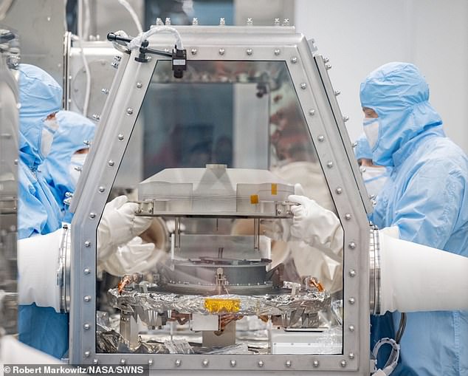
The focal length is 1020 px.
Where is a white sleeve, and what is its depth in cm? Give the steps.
Location: (39, 269)
Opposite edges: (38, 305), (41, 235)
Span in pixels = √((41 - 38)² + (305 - 235)²) = 70 px
Actual span ≈ 20.8 cm
Distance from the camera = focal length × actual span / span in pixels = 1020 × 20.8 / 70 = 303.1 cm
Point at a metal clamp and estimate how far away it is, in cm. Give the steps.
Location: (64, 268)
Opposite edges: (63, 312), (65, 223)
Span in pixels = √((65 - 63)² + (312 - 223)²) = 89 px
Actual span ≈ 26.2 cm
Distance from the camera = focal length × actual span / span in pixels = 1020 × 26.2 / 89 = 300.3 cm
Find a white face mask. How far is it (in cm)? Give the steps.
Location: (48, 135)
Opposite edges: (43, 157), (52, 117)
Span in pixels = √((52 - 43)² + (157 - 117)²) = 41 px
Actual span ≈ 16.2 cm
Distance from the camera = focal length × actual span / span in pixels = 1020 × 16.2 / 41 = 403.0 cm
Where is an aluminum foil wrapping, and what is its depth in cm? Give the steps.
Location: (201, 304)
Opposite edges: (110, 302), (329, 304)
Span in pixels = √((329 - 110)² + (304 - 302)²) = 219 px
Actual span ≈ 67.3 cm
Distance from the camera = focal length × actual span / span in pixels = 1020 × 67.3 / 219 = 313.5 cm
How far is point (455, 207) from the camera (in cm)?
370.6
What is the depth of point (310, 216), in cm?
322.6
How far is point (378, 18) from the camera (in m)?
5.505
